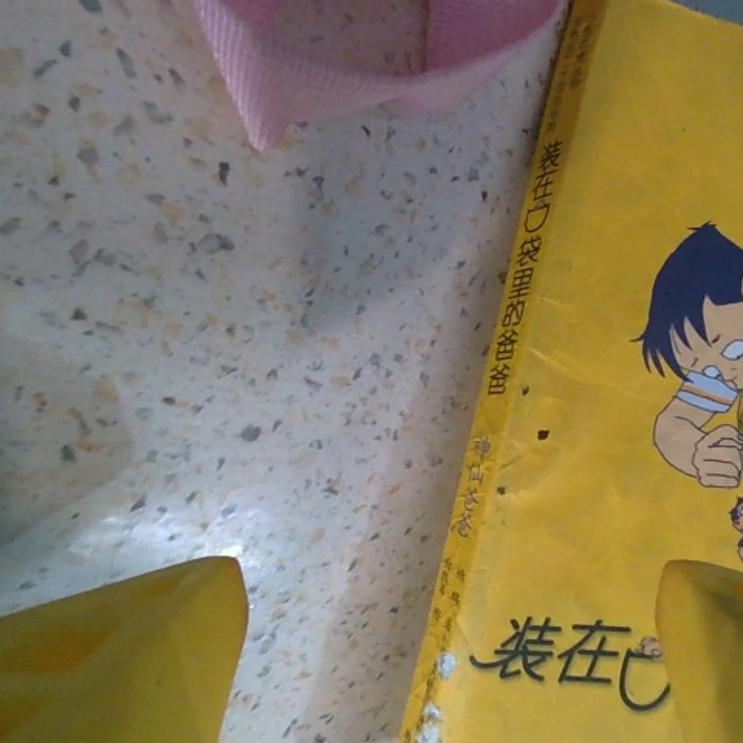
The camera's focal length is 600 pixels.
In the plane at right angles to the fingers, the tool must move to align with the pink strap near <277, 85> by 0.026 meters left and 0.070 meters up.
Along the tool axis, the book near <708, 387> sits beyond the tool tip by 0.063 meters.
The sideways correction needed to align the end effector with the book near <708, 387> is 0.063 meters right.
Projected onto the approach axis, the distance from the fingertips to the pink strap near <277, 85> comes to 0.030 meters.
